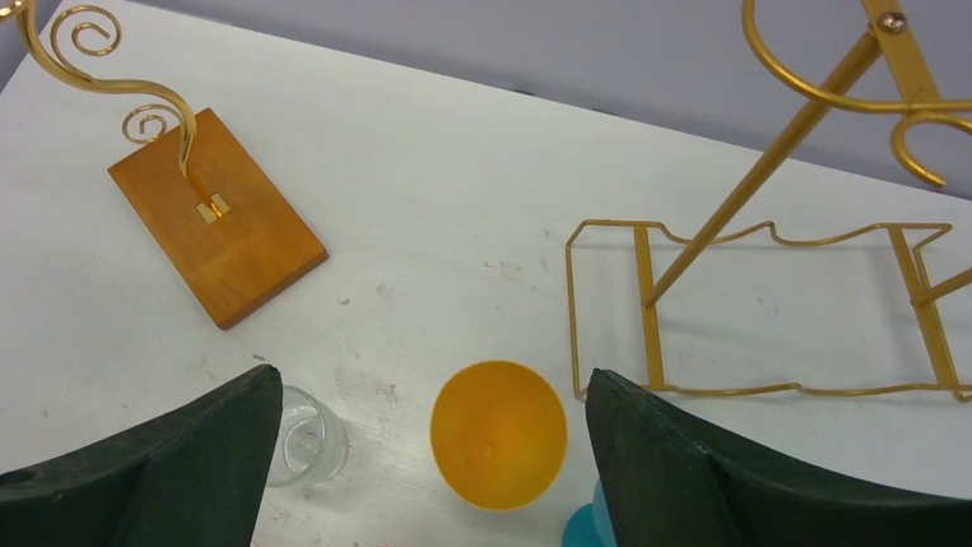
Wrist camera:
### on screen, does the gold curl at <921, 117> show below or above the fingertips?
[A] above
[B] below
[A]

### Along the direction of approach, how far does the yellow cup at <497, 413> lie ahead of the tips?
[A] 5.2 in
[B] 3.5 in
[B]

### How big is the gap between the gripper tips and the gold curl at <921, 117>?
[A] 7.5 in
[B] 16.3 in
[A]

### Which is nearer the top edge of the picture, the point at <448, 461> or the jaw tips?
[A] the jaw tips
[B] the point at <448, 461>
[A]

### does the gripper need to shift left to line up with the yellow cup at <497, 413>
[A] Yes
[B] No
[B]

